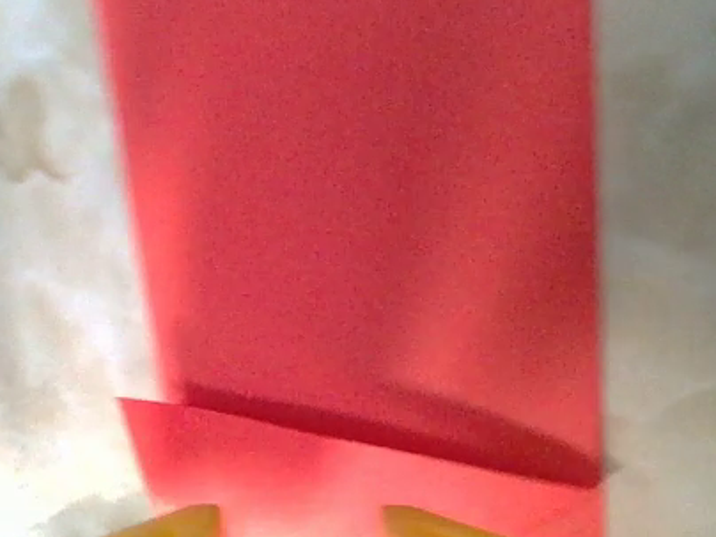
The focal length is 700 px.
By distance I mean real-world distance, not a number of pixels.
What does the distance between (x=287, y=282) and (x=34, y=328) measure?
0.12 meters

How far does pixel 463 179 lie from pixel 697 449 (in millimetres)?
41

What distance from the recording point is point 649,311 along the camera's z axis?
79 millimetres

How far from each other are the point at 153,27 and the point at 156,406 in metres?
0.08

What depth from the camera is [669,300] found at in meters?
0.08

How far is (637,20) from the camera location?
73 mm

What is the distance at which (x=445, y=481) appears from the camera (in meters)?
0.10

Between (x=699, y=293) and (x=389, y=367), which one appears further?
(x=389, y=367)

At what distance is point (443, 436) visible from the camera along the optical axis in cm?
10.3

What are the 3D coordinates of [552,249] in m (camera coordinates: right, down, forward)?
(0.023, -0.002, 0.085)

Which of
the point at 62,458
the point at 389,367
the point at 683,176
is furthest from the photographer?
the point at 62,458

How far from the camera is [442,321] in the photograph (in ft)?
0.32

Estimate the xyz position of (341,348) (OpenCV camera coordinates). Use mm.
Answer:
(-3, 13, 113)

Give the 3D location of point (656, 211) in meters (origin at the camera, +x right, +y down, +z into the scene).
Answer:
(0.031, -0.006, 0.076)

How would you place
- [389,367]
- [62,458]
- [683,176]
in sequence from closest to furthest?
[683,176] < [389,367] < [62,458]

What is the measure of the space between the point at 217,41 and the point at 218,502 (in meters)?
0.10

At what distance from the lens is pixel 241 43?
112 mm

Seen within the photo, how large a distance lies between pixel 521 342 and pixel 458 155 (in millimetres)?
25

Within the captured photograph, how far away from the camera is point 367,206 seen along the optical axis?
4.04 inches

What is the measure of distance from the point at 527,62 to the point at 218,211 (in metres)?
0.06

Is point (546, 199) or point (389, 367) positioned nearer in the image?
point (546, 199)

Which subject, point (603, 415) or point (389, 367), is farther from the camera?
point (389, 367)

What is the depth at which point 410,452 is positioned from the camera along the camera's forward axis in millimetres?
109
